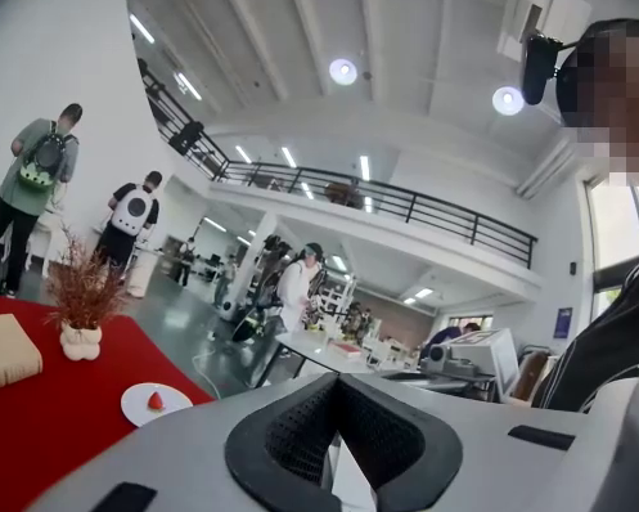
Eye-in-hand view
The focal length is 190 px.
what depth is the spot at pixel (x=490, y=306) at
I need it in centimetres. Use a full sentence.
Seen from the camera, the spot at pixel (x=490, y=306) lies at a depth of 356.3 centimetres.

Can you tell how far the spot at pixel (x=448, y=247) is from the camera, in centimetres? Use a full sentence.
The distance from the camera to the spot at pixel (x=448, y=247) is 291.0 centimetres.

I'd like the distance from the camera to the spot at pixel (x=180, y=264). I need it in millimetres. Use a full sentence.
The camera is separated from the spot at pixel (x=180, y=264) by 4684 millimetres.

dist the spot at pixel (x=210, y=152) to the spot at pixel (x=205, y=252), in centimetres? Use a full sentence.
The estimated distance from the spot at pixel (x=205, y=252) to the spot at pixel (x=210, y=152) is 277.5 centimetres.

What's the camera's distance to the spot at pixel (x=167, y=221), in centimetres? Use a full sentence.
From the viewpoint of this photo, the spot at pixel (x=167, y=221) is 436.8 centimetres away.

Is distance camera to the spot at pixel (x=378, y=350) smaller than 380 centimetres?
No

